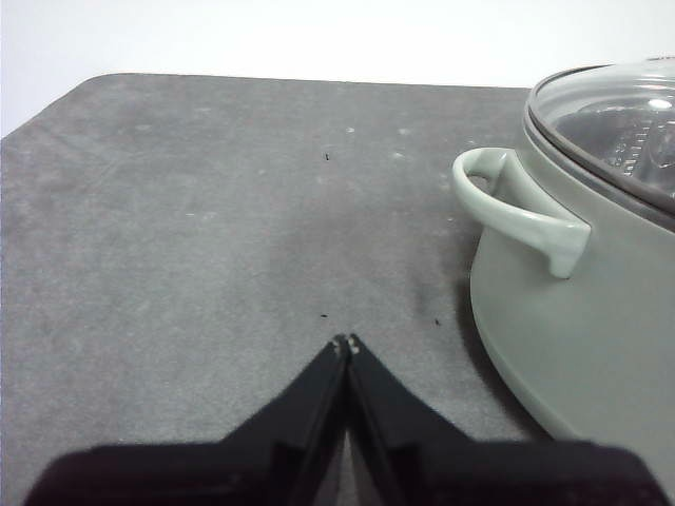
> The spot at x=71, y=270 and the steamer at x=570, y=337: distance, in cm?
31.4 cm
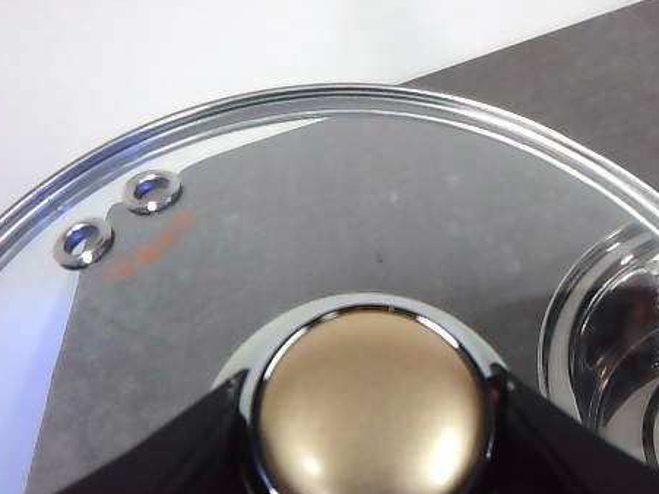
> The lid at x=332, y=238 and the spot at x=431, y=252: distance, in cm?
10.9 cm
